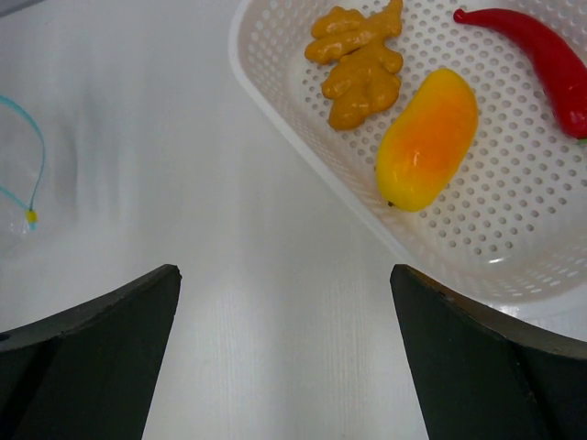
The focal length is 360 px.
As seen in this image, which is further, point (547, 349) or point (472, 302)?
point (472, 302)

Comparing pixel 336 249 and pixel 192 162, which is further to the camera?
pixel 192 162

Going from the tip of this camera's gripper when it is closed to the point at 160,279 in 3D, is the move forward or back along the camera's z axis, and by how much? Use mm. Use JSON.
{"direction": "back", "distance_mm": 22}

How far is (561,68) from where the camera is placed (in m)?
0.275

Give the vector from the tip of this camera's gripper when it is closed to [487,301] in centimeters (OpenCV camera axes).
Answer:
(12.6, 2.9, 7.6)

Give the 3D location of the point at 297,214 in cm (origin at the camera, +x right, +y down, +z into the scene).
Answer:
(0.4, -0.9, 36.6)

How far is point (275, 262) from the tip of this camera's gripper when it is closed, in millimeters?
219

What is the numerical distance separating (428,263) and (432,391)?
0.171 m

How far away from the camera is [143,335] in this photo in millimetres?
113

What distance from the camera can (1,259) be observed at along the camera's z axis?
1.683 ft

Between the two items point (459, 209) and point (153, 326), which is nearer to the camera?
point (153, 326)

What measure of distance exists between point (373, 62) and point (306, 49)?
72 mm

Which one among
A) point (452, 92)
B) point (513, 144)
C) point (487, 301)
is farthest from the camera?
point (513, 144)

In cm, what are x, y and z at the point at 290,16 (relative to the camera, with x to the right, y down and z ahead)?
(-0.3, -20.4, 35.2)

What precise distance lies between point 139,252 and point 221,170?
5.57 inches

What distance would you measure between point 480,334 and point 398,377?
26.1cm

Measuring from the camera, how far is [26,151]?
1.733 feet

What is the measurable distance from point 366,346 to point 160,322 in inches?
9.47

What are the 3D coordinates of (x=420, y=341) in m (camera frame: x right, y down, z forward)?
(0.042, 0.039, 0.119)

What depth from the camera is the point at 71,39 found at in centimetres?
52.9

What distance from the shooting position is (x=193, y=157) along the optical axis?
16.55 inches

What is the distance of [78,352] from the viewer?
7.9 cm

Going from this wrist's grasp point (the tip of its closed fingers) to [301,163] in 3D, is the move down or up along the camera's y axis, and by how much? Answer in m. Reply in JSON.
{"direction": "up", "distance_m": 0.082}

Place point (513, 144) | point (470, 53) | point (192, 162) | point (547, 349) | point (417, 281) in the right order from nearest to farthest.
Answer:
point (547, 349)
point (417, 281)
point (513, 144)
point (470, 53)
point (192, 162)

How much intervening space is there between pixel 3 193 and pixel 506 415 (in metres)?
0.669

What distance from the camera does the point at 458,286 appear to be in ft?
0.824

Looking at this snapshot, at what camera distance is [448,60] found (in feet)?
1.090
